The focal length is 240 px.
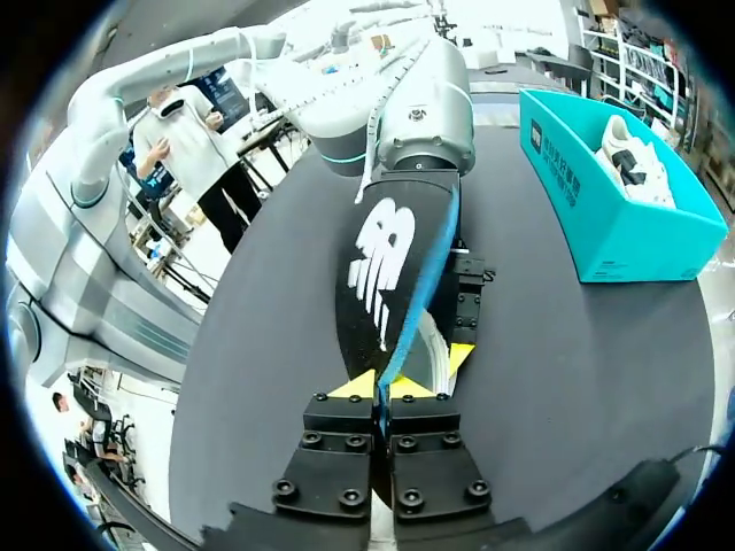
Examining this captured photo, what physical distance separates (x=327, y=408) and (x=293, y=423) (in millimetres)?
232

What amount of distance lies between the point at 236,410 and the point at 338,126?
1.334 feet

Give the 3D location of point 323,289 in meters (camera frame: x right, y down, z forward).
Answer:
(-0.088, 0.010, 0.346)

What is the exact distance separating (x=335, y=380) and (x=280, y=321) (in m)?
0.135

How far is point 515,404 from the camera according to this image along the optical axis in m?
0.193

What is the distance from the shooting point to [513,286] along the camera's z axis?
261 millimetres

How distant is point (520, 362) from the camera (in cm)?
21.4

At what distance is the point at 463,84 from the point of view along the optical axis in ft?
0.598

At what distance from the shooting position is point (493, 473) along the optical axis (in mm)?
161

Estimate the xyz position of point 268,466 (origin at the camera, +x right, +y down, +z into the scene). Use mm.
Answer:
(-149, 239, 218)

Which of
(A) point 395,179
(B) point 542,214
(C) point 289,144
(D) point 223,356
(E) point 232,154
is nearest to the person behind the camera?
(A) point 395,179

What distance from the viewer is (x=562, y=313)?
222 mm

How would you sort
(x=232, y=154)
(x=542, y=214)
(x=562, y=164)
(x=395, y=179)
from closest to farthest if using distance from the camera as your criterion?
(x=395, y=179) → (x=562, y=164) → (x=542, y=214) → (x=232, y=154)

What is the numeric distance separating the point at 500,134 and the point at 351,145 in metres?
0.421

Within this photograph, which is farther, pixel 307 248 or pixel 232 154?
pixel 232 154

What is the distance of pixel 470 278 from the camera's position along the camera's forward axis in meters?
0.189

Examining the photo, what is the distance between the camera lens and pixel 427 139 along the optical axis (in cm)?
17.7

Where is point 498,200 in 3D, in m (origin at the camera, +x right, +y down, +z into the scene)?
(0.186, -0.133, 0.341)

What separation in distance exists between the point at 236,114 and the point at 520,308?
280.6cm

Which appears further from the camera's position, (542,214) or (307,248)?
(307,248)

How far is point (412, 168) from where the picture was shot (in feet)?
0.619

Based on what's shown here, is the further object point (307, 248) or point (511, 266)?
point (307, 248)

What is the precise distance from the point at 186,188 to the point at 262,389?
1.293 m
